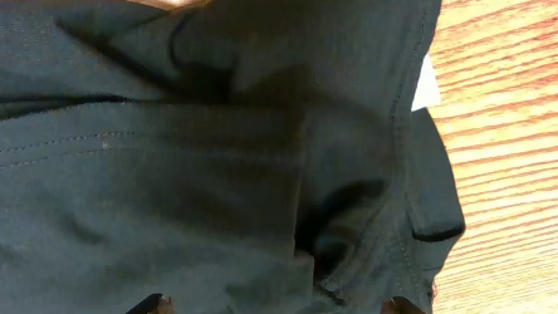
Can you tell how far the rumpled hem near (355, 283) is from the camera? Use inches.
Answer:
8.6 in
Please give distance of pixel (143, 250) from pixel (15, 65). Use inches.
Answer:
3.9 in
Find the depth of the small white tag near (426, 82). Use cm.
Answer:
18.1 cm
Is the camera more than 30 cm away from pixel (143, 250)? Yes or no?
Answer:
no
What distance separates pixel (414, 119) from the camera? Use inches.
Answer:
7.4 in
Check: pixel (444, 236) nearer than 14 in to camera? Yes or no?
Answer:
yes
